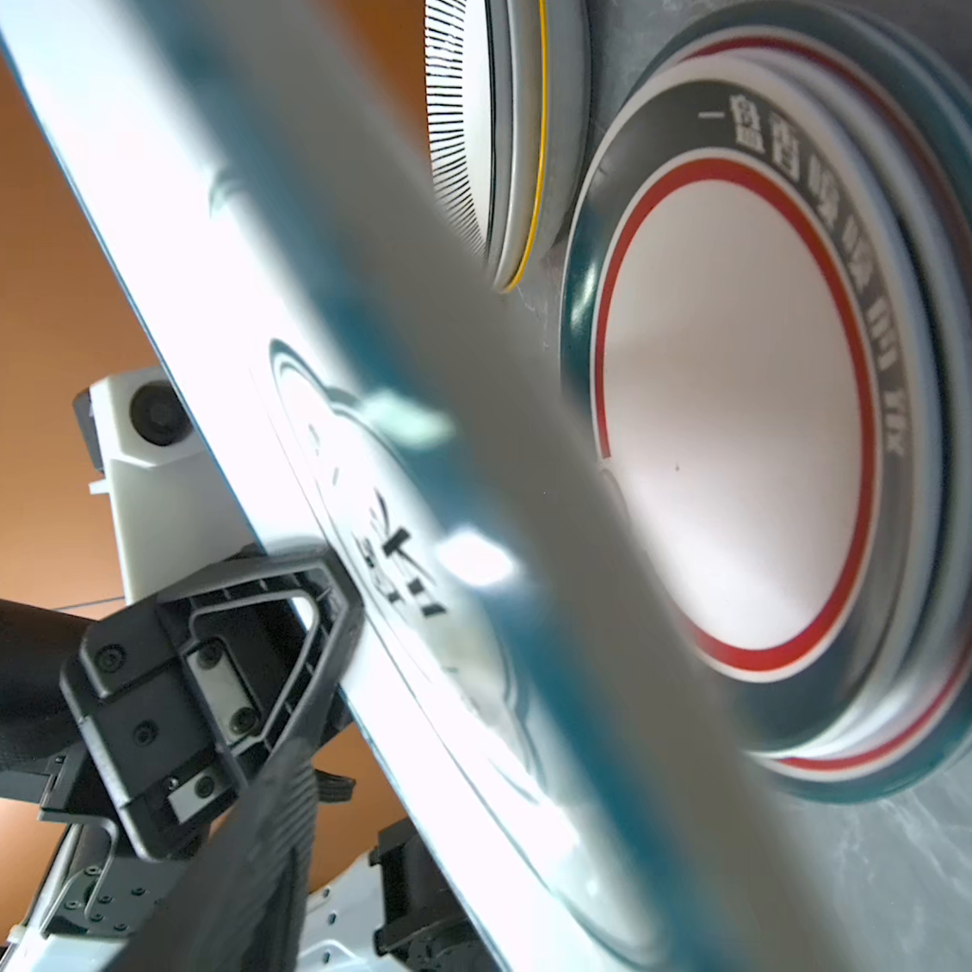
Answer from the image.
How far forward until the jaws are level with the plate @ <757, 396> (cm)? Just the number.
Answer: 7.9
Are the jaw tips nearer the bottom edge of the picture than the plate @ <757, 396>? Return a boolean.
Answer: true
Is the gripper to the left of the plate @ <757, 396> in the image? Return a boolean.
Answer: true
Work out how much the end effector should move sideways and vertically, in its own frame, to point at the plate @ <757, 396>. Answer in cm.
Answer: right: 7.0; up: 3.1
